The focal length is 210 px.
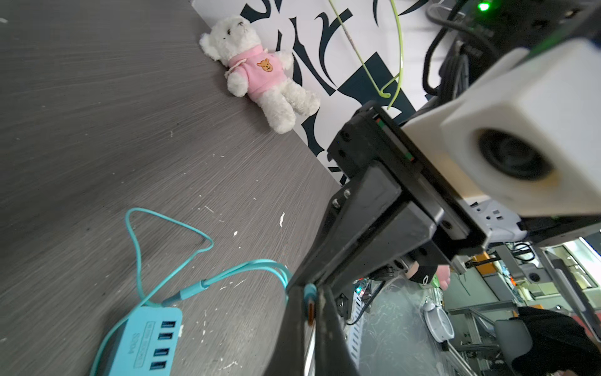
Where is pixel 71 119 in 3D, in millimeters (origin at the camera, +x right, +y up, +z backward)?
(-299, 73, -267)

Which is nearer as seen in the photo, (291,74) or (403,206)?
(403,206)

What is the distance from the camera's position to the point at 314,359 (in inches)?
2.44

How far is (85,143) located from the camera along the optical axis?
0.266m

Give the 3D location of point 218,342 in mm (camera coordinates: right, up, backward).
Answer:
(-113, -195, -271)

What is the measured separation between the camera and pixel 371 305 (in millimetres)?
521

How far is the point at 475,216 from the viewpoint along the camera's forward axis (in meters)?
0.113

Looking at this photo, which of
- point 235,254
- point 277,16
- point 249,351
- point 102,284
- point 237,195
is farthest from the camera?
point 277,16

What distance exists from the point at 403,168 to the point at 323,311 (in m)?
0.076

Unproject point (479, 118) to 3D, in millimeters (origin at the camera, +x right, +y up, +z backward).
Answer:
(50, 17, -60)

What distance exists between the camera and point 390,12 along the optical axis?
0.498 m

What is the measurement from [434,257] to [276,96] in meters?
0.483

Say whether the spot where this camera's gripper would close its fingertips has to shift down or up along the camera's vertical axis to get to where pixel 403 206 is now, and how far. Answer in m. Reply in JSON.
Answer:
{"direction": "up", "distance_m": 0.039}

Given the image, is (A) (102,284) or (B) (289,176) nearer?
(A) (102,284)

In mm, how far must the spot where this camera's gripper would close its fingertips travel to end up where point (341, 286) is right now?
20

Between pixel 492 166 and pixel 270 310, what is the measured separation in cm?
35.8

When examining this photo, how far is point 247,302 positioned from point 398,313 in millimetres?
477

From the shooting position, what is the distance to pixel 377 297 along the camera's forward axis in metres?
0.558

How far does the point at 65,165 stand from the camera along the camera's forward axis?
0.244 m

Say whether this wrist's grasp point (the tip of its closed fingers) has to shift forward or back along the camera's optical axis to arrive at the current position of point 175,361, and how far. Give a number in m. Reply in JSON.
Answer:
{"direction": "forward", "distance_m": 0.139}

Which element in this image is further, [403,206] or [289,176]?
[289,176]

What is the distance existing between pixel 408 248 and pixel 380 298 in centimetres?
55.3

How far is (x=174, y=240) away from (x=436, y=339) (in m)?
0.794

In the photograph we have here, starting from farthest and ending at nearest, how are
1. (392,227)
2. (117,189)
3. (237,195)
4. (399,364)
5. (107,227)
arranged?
(399,364), (237,195), (117,189), (107,227), (392,227)

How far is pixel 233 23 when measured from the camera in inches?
19.45

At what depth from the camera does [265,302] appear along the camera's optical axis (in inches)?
13.36

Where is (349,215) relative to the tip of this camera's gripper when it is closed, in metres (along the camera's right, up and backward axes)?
(0.022, 0.034, -0.011)
